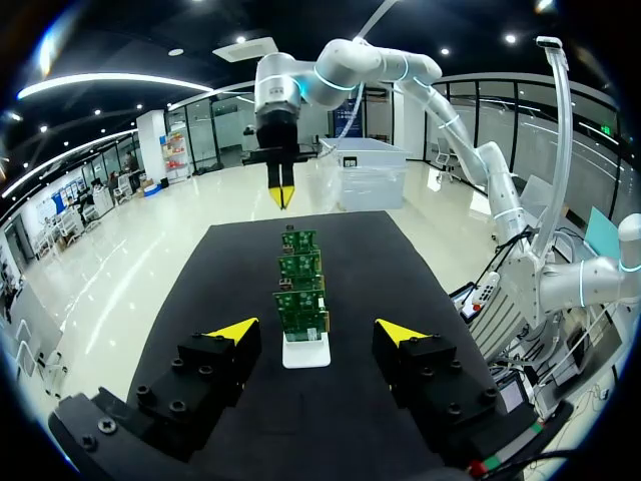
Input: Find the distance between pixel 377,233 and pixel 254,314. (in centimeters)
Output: approx. 44.2 centimeters
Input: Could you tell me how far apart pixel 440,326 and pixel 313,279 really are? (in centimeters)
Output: approx. 27.2 centimeters
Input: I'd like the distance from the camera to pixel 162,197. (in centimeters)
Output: approx. 386.5 centimeters
